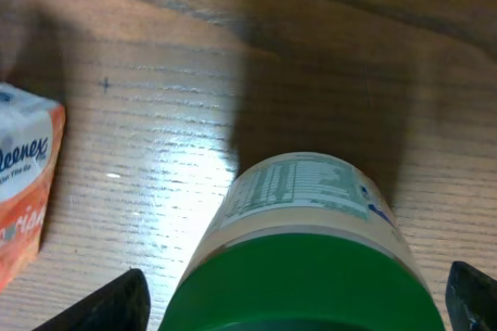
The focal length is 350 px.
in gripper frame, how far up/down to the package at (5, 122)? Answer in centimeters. Up: 4.1 centimeters
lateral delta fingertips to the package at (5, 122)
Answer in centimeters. Left: 8.4 centimeters
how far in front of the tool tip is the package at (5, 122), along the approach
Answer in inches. 1.1 inches
